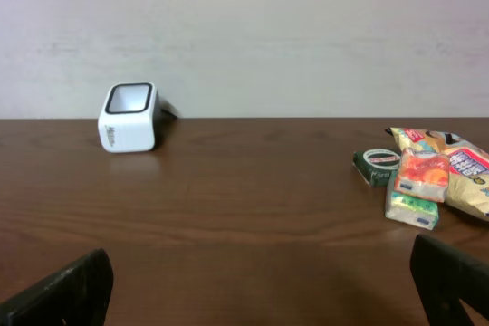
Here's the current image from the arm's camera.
The approach-axis offset between the TCP and the packet at pixel <422, 179> is 8.6 inches.
The sideways correction needed to align the end effector with the packet at pixel <422, 179> is 7.4 inches right.
